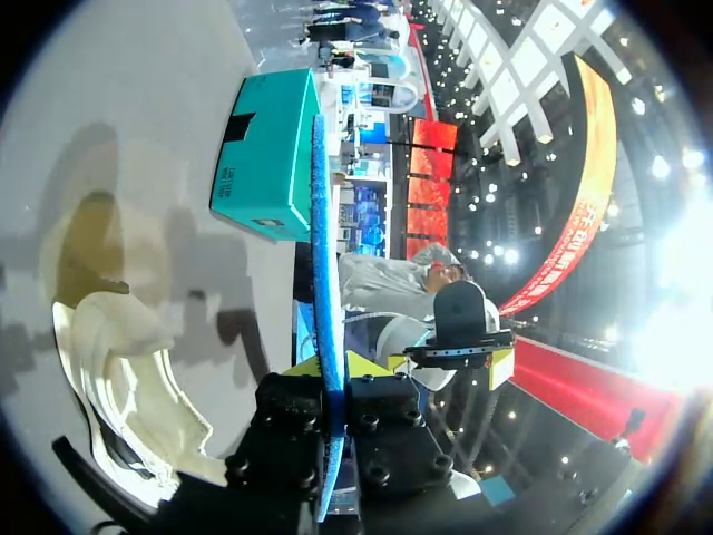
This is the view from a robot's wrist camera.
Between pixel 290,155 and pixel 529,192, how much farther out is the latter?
3.0 meters
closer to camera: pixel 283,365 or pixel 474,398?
Pixel 283,365
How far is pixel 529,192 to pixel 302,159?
4.6 meters
